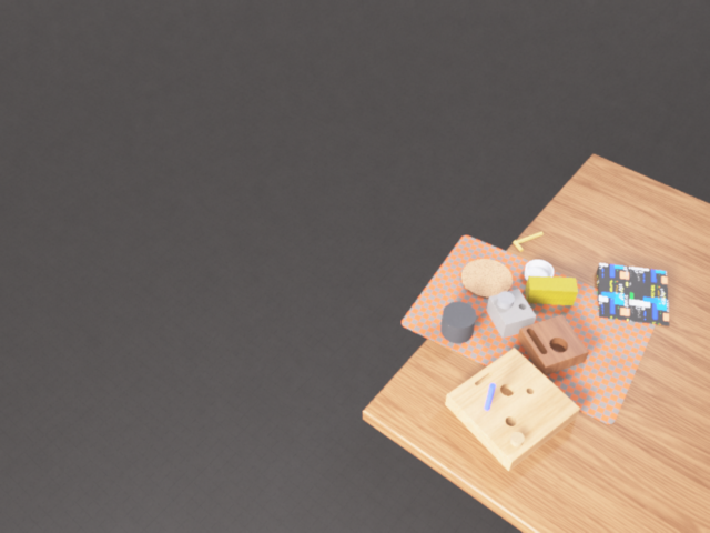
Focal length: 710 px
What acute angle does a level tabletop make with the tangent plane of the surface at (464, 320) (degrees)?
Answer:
1
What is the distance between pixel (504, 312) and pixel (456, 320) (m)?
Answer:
0.086
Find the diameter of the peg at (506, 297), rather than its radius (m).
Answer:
0.028
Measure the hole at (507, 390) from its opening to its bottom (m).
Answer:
0.012
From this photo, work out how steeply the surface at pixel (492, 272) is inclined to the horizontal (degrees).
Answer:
0
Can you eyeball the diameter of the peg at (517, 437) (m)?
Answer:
0.019
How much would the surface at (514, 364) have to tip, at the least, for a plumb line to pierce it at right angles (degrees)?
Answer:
0
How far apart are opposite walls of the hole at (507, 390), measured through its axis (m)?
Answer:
0.022
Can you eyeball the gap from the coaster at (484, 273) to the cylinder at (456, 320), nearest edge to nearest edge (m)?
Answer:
0.059
